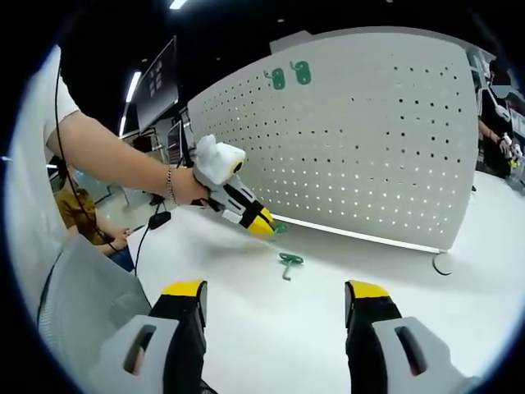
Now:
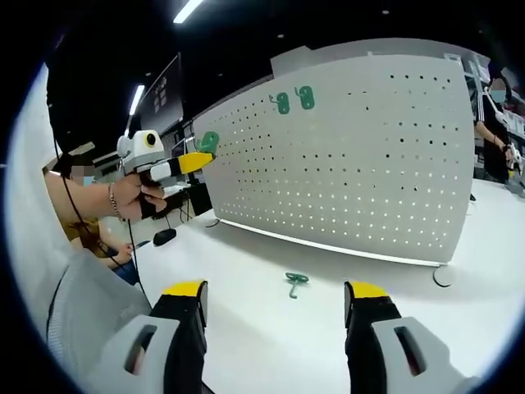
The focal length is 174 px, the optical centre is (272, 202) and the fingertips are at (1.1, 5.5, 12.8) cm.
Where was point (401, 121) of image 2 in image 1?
[402, 97]
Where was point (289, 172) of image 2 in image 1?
[284, 149]
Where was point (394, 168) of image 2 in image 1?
[394, 147]
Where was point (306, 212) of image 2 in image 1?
[301, 190]
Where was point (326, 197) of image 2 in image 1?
[323, 175]
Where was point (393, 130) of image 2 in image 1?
[393, 107]
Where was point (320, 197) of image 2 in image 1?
[316, 175]
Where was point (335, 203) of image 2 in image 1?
[331, 182]
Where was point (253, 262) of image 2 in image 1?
[247, 243]
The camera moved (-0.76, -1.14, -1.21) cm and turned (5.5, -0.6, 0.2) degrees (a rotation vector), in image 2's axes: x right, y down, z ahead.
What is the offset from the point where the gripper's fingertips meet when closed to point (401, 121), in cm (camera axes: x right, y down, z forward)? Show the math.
In image 1: (402, 97)
Lens distortion: too large to triangulate
Estimated depth: about 18.8 cm
Right of the camera: about 19.5 cm
Down from the camera: about -12.3 cm
Offset = (right, down, depth) - fingertips = (19.5, -12.3, 18.8) - (1.1, 5.5, 12.8) = (18.4, -17.8, 6.0) cm
Between the fingers? no
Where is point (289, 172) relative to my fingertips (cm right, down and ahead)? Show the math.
In image 1: (284, 149)
Lens distortion: small
Corrected for the turn = (284, 149) rotated by (-5.5, 0.6, -0.2) degrees = (285, 167)
Shift in y = 167 - 172 = -5 px, too small to triangulate
Estimated depth: about 35.5 cm
Right of the camera: about 3.6 cm
Down from the camera: about -6.0 cm
Offset = (right, down, depth) - fingertips = (3.6, -6.0, 35.5) - (1.1, 5.5, 12.8) = (2.5, -11.5, 22.7) cm
Between the fingers? no
